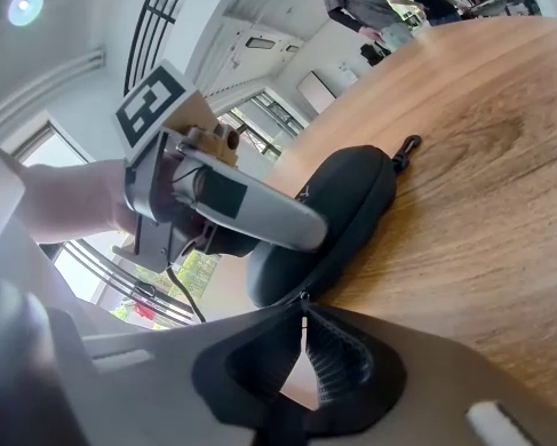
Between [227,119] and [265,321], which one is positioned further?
[227,119]

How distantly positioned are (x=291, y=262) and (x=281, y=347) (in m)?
0.051

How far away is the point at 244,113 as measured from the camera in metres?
3.869

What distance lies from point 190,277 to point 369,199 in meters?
3.207

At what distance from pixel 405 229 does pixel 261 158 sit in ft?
11.991

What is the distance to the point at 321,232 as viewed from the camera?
91mm

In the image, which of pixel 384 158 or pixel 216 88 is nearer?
pixel 384 158

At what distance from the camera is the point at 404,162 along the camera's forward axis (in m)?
0.125

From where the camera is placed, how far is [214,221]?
9.6cm

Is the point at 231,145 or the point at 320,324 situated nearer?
the point at 320,324

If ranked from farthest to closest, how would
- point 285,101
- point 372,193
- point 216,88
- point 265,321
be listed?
point 285,101 → point 216,88 → point 372,193 → point 265,321

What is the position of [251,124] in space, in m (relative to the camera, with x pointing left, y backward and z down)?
(0.719, -3.916, -2.399)

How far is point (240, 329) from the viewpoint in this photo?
0.224 feet

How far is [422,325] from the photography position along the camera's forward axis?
0.062 metres

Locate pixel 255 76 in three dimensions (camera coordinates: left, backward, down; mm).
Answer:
(701, -3679, -3745)

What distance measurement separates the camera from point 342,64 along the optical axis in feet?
11.796

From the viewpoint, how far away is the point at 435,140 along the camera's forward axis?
11.0 centimetres

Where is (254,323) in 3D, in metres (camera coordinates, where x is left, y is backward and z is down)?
(0.012, -0.076, 0.047)

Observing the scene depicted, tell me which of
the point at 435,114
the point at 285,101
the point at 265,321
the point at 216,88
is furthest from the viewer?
the point at 285,101

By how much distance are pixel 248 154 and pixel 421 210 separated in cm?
354.7

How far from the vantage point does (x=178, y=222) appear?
13.2 cm

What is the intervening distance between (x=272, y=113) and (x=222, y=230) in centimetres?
528.7

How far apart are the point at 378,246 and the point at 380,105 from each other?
291 millimetres
